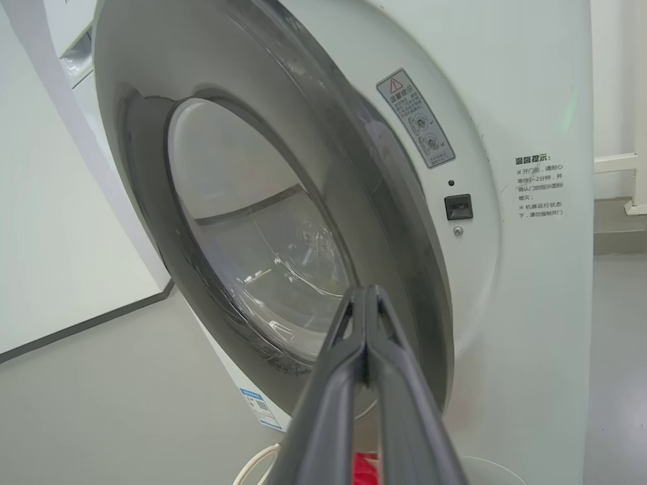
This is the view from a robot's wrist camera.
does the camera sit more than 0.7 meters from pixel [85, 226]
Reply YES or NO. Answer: YES
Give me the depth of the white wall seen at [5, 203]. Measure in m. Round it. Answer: 1.43
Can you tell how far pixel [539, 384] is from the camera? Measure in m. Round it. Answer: 0.29
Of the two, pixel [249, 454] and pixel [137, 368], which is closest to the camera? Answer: pixel [249, 454]
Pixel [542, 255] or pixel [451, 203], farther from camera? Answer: pixel [451, 203]
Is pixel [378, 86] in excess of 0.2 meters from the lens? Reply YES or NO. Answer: YES
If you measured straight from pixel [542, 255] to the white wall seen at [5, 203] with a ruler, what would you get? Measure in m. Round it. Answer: 1.90
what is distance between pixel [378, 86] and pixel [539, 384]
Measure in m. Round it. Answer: 0.30
